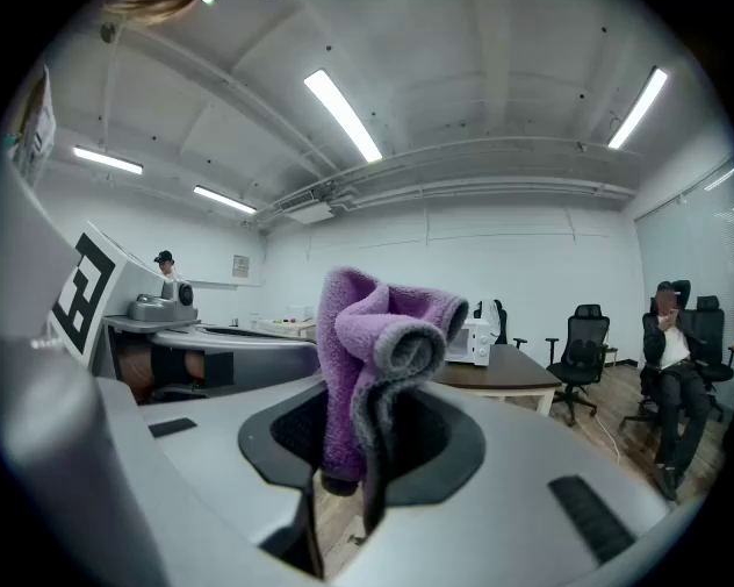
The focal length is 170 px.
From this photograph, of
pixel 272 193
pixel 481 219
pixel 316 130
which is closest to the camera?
pixel 316 130

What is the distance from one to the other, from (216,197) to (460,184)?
3.881 metres

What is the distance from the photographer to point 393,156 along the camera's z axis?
74.76 inches

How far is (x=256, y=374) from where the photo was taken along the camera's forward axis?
88 mm

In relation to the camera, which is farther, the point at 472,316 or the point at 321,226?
the point at 321,226

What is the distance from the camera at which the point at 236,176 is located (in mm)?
2571

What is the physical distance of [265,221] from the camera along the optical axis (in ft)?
12.696

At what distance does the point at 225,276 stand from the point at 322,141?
3.802 m

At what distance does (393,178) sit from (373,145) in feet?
3.801

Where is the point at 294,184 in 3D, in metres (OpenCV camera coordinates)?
(-1.488, -2.224, 3.094)

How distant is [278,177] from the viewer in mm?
2840

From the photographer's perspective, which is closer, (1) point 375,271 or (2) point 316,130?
(2) point 316,130

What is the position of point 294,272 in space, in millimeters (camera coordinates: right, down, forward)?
(-1783, -510, 4124)

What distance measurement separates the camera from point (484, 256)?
2.369m

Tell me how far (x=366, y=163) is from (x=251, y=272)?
4.161 m

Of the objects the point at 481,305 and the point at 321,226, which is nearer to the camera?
the point at 481,305

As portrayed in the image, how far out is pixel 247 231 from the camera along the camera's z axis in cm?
421.1

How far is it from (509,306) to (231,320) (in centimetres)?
590.2

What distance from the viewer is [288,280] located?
420.4 cm

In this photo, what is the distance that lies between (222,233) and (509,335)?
624.8 cm

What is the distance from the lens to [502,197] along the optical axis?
2.231 m

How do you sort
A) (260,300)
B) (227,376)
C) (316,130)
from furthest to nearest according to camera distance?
1. (260,300)
2. (316,130)
3. (227,376)

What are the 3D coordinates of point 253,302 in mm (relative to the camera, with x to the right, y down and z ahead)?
(-3222, 275, 4518)
